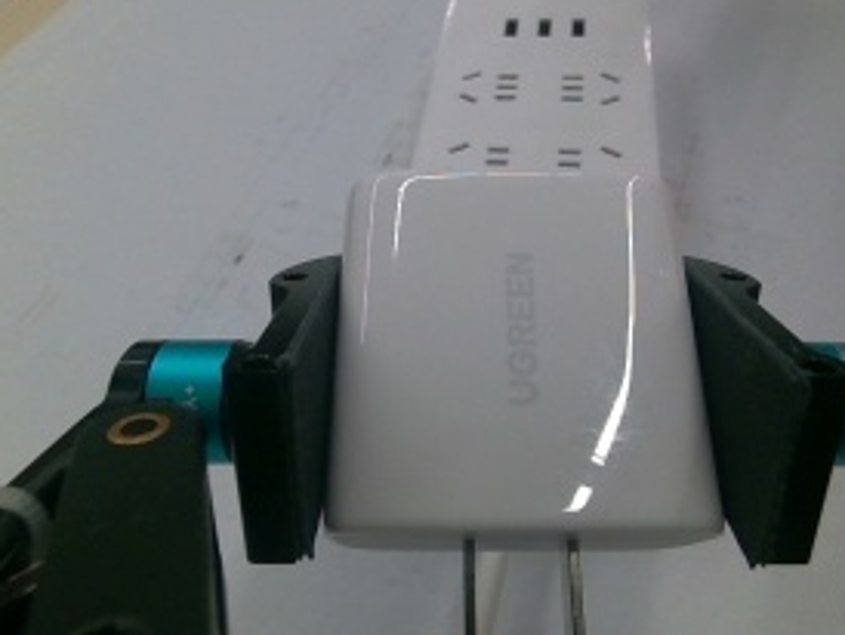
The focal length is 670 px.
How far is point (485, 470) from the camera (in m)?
0.086
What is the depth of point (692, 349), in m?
0.091
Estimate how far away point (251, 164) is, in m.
0.293
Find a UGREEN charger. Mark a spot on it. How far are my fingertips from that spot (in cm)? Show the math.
Where the fingertips would meet: at (504, 346), depth ≈ 11.4 cm
UGREEN charger: at (522, 439), depth ≈ 8.6 cm
Ahead = object depth - fingertip depth = 8.6 - 11.4 = -2.8 cm
Right of the fingertips ≈ 0.0 cm
Down from the fingertips ≈ 1.0 cm
Straight-line distance = √(ahead² + right² + down²) = √((-2.8)² + 0.0² + 1.0²) = 3.0 cm
